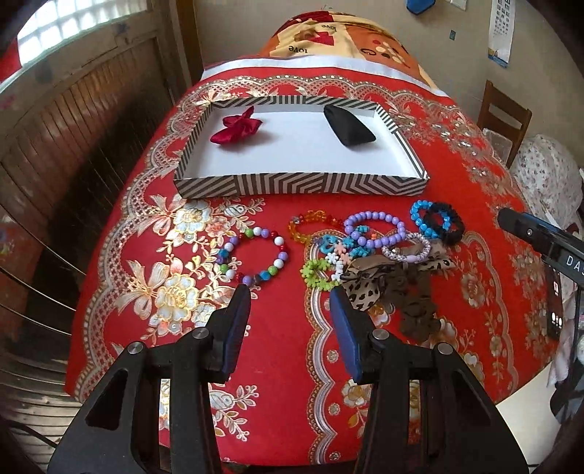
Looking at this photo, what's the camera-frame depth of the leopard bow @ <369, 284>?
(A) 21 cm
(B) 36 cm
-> (A)
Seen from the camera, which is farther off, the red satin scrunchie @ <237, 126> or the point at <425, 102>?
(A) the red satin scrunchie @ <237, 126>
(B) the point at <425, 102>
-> (B)
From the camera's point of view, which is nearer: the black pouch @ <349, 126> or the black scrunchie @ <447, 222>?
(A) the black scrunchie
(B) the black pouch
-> (A)
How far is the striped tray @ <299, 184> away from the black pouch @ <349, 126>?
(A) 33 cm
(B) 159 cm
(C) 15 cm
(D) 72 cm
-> (C)
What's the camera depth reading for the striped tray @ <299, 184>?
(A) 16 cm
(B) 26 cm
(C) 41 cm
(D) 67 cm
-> (B)
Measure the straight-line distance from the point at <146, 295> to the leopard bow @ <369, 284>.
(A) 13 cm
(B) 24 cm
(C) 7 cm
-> (B)
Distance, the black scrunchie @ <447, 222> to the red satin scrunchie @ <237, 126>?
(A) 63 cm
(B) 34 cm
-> (B)
